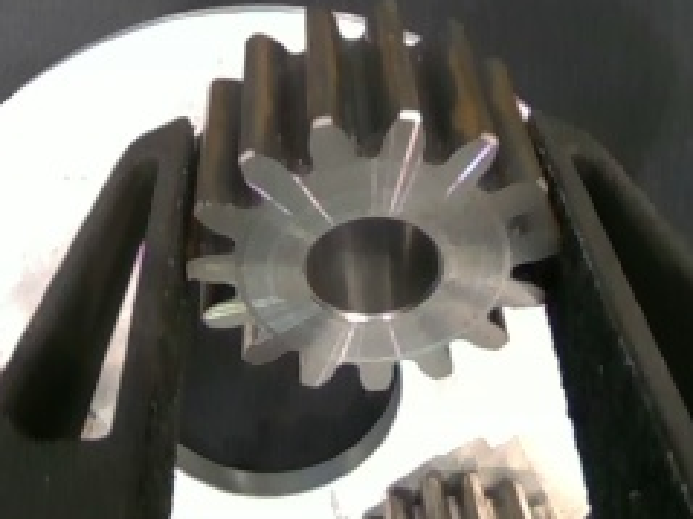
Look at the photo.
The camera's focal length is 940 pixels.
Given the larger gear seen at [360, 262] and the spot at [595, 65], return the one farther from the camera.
spot at [595, 65]
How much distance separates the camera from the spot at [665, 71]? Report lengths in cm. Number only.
15.9
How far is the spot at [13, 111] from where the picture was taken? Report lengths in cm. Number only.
15.3
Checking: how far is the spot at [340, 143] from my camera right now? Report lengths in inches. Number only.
3.8
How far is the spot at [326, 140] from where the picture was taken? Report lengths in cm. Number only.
9.6
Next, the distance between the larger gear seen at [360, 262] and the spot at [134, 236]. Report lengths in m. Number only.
0.027
